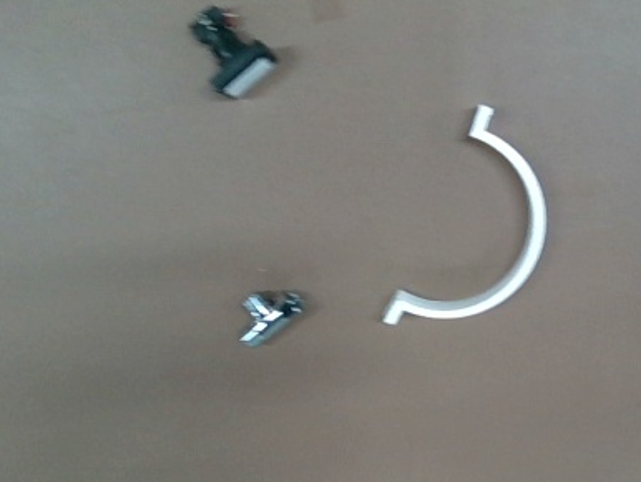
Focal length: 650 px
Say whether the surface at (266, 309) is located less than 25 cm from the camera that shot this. Nope.
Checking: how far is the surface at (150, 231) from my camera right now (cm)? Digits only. 58.2
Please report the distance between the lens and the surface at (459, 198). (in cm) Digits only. 53.6
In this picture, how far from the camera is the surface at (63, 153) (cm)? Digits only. 58.1
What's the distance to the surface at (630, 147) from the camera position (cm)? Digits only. 50.7
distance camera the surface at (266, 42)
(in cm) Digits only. 54.0
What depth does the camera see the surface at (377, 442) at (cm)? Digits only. 58.5
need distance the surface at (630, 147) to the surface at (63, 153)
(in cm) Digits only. 47.2
